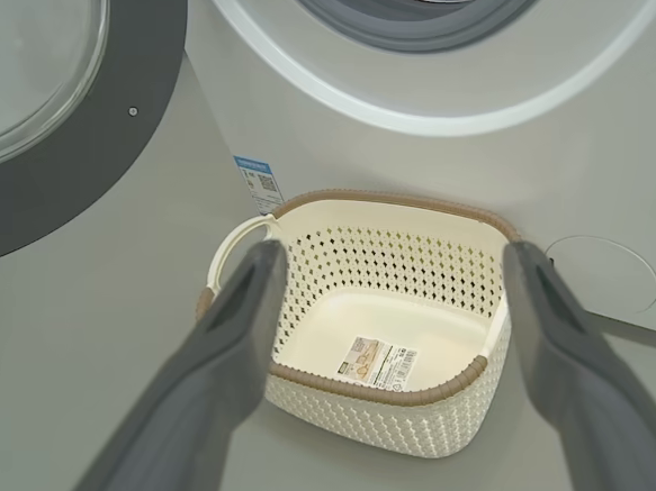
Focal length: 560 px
[request] From the camera, how far is the surface at [395, 387] in centimeters? Digits only.
[reply] 59
[request] From the camera, how far is the surface at [553, 179] in centimeters? Digits only.
[reply] 49
[request] From the camera, how far is the surface at [563, 126] in centimeters? Digits only.
[reply] 44
